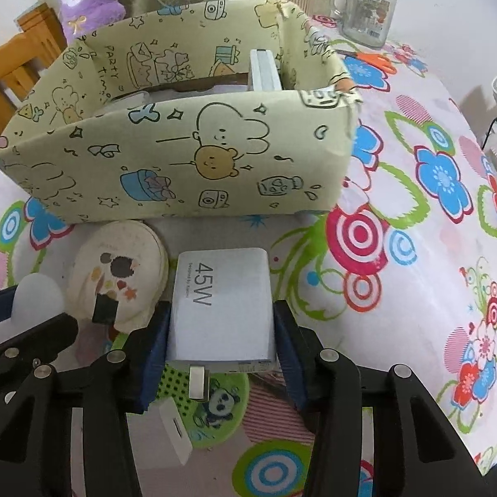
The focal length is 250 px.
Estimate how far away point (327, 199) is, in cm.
13.6
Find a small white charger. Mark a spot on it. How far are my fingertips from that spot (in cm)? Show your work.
Where the fingertips would meet: at (224, 312), depth ≈ 12.9 cm
Small white charger: at (221, 324), depth ≈ 10.0 cm
Forward = object depth − fingertip depth = 10.0 − 12.9 = -2.9 cm
Right of the fingertips ≈ -0.2 cm
Down from the fingertips ≈ -0.3 cm
Total distance = √(forward² + right² + down²) = √((-2.9)² + (-0.2)² + (-0.3)²) = 2.9 cm
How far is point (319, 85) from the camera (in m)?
0.11
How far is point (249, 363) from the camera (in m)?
0.09
